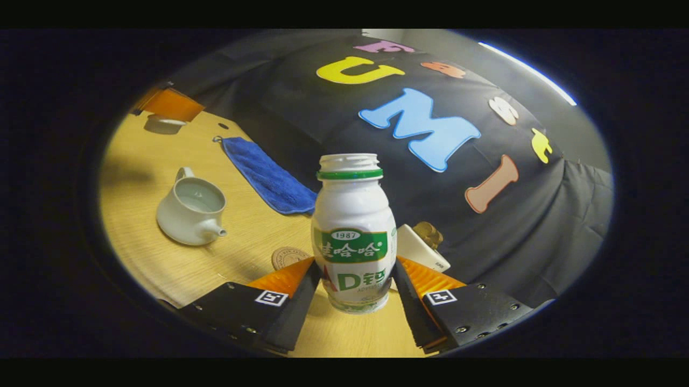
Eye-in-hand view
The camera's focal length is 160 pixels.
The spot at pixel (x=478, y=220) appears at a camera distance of 47 centimeters.
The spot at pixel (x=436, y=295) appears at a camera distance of 7 centimeters.
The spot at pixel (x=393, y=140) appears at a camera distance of 47 centimeters.
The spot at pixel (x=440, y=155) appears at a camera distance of 46 centimeters.
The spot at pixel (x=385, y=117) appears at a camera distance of 46 centimeters.
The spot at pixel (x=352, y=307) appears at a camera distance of 12 centimeters.
